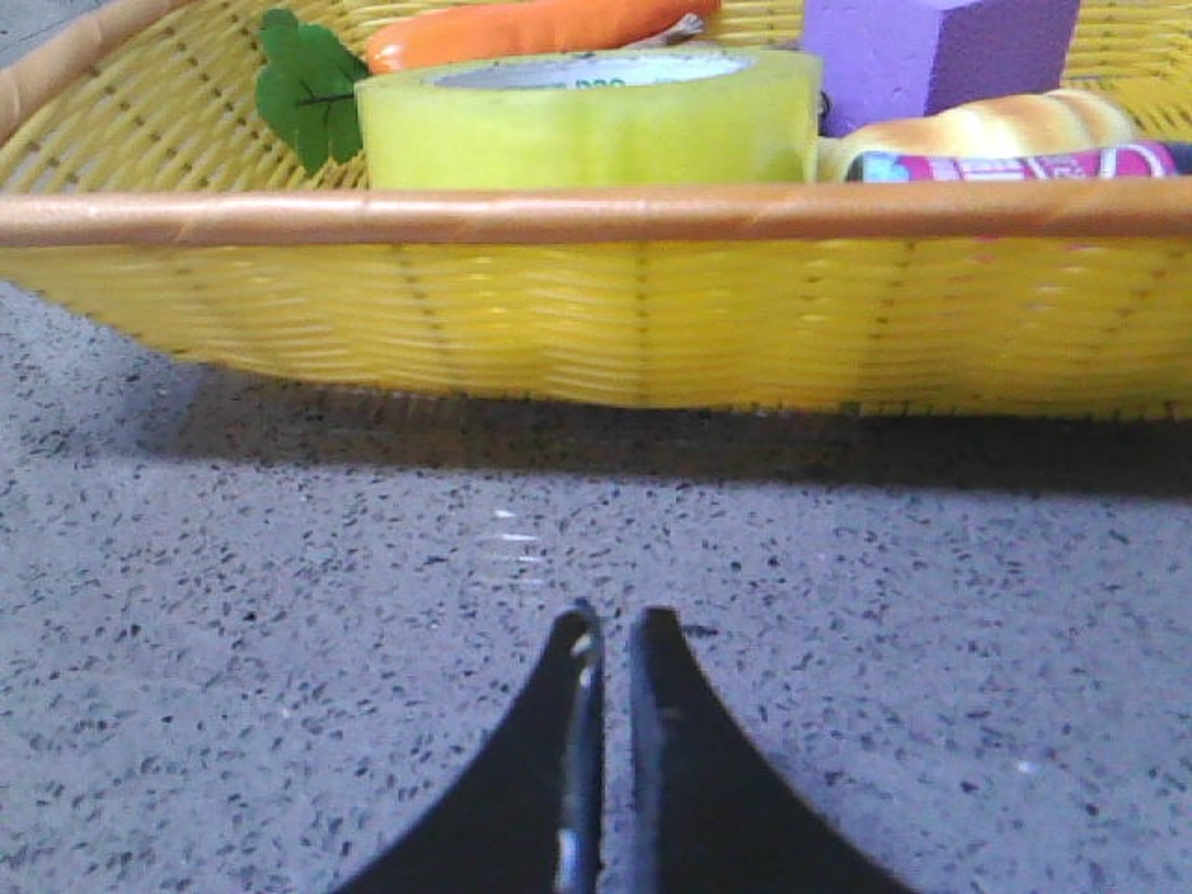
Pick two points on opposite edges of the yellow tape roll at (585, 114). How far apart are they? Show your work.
True size ≈ 10.8 cm
Edges: (359, 124), (819, 111)
Apparent size = √((819 − 359)² + (124 − 111)²) = 460 px
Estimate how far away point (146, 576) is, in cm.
18.6
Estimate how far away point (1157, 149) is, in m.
0.186
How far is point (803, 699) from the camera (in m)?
0.159
